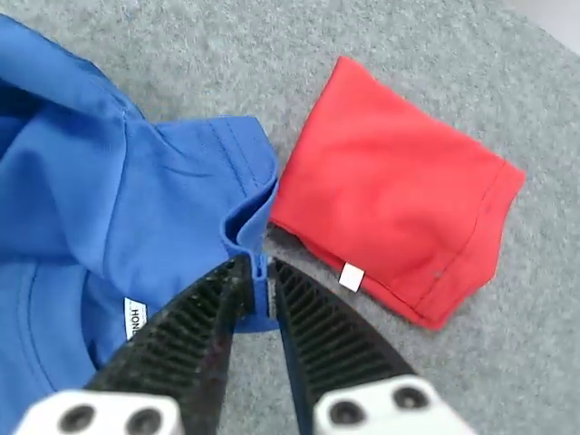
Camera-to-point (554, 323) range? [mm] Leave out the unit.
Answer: 343
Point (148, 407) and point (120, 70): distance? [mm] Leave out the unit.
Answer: 236
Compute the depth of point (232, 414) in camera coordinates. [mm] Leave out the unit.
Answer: 250
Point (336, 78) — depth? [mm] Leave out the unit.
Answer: 293
